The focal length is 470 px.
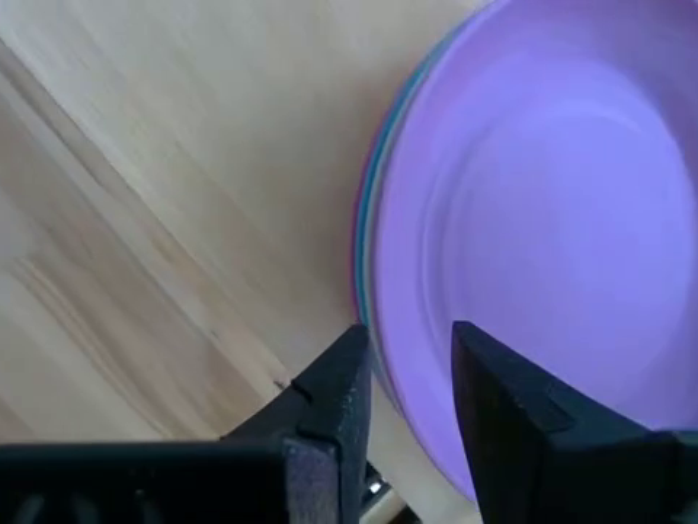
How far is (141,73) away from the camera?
164 millimetres

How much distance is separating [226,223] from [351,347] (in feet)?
0.335

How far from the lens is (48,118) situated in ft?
0.937

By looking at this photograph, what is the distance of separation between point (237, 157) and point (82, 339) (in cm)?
20.0

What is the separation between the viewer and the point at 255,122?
175 mm

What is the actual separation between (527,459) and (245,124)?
14.8 cm

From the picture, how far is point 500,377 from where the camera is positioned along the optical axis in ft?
0.248

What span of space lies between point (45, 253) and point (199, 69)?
0.191 m

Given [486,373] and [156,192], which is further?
[156,192]

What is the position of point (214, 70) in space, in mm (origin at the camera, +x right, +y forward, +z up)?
(-48, 170, 68)

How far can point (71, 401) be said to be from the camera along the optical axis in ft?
0.993

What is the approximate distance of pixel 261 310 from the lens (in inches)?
7.17

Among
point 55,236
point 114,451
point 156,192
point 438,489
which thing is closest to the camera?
point 114,451

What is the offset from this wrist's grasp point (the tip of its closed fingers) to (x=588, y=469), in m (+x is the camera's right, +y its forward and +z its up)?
(0.012, -0.057, -0.004)

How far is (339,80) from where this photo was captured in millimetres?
181

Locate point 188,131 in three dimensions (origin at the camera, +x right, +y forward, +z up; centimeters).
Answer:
(-5.7, 16.9, 4.6)

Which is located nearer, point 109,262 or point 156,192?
point 156,192

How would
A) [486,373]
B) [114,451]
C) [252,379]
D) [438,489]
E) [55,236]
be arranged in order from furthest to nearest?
[252,379], [55,236], [438,489], [486,373], [114,451]

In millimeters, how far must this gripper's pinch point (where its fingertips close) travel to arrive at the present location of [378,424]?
103

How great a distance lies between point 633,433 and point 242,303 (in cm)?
14.4

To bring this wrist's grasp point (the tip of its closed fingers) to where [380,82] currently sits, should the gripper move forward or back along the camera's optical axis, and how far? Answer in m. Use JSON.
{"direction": "forward", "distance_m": 0.077}

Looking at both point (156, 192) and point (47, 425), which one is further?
point (47, 425)

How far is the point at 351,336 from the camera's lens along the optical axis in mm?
95

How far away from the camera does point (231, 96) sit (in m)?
0.172

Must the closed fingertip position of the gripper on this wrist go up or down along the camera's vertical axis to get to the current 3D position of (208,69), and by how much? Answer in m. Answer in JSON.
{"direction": "up", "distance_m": 0.087}

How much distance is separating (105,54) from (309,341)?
0.124 metres

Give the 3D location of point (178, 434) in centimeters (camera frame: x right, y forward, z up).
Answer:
(-11.5, 32.2, -11.7)
